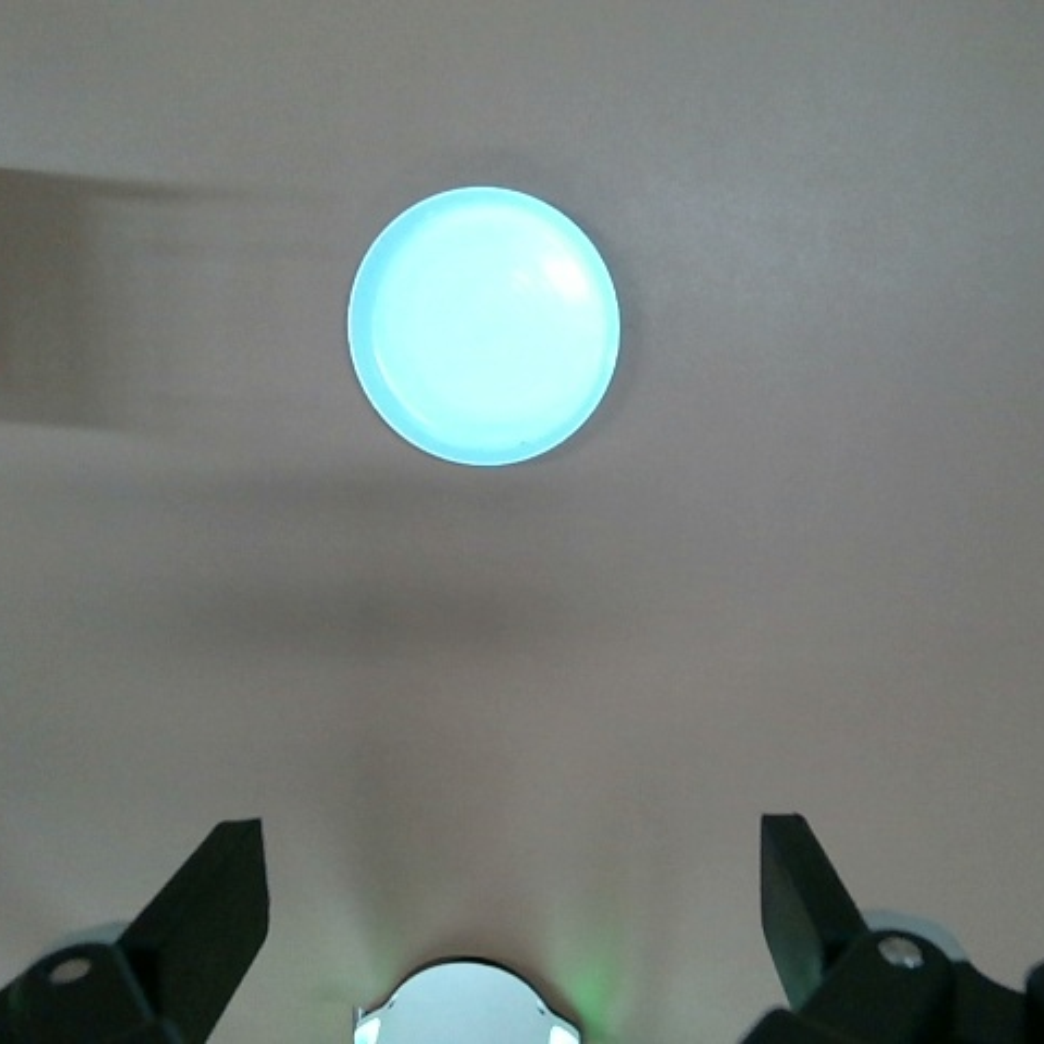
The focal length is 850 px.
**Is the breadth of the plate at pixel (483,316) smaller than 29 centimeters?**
yes

